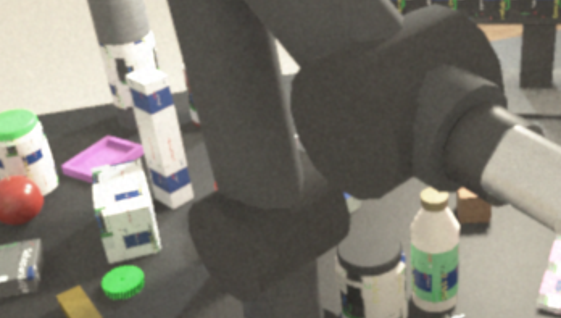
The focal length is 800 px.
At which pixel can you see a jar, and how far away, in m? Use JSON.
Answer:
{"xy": [371, 281], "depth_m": 0.859}

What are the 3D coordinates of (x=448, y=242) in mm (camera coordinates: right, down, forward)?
(190, 94, 881)

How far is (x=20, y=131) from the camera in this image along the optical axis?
46.74 inches

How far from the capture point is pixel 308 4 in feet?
1.841

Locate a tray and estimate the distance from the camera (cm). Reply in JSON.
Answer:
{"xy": [100, 157], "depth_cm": 132.7}

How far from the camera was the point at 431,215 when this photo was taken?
876 mm

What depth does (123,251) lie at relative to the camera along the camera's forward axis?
3.556 ft

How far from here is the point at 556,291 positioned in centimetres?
92.2

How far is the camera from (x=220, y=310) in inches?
38.66

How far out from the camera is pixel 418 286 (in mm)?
926

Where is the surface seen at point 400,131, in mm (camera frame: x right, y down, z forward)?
(79, -18, 516)

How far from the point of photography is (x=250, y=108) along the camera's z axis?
68.7 cm
